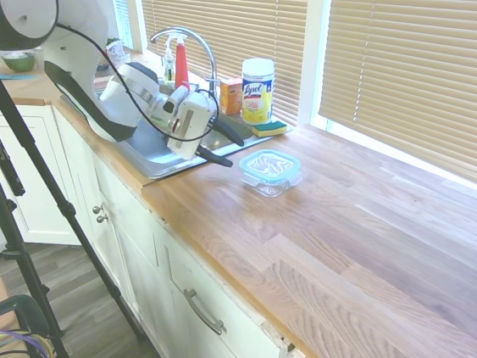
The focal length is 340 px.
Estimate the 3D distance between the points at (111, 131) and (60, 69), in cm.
17.6
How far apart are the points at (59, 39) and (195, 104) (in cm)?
31.0
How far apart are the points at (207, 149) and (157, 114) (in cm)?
15.8
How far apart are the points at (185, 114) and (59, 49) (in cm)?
32.1
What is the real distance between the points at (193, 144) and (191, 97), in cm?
13.2
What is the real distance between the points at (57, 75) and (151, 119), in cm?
27.5
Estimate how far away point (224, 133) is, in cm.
79.7
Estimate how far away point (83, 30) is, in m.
0.50
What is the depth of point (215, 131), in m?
0.80
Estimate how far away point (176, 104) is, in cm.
76.2
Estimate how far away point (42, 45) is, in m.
0.52
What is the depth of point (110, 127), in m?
0.68
